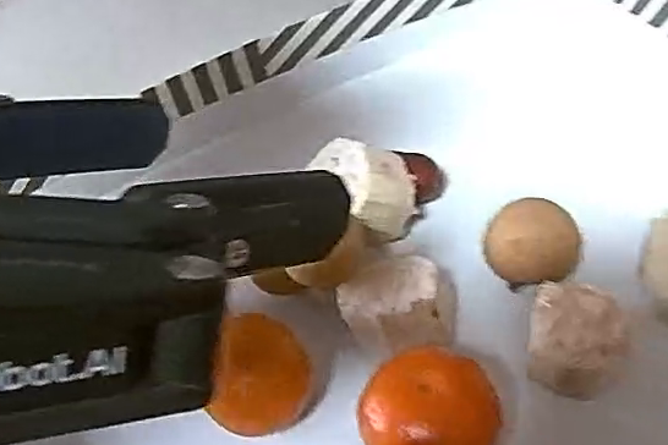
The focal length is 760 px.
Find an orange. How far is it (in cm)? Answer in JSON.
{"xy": [426, 416], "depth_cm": 17.4}
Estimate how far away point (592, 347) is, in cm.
19.3
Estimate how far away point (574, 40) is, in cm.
30.6
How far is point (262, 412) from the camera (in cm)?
19.0
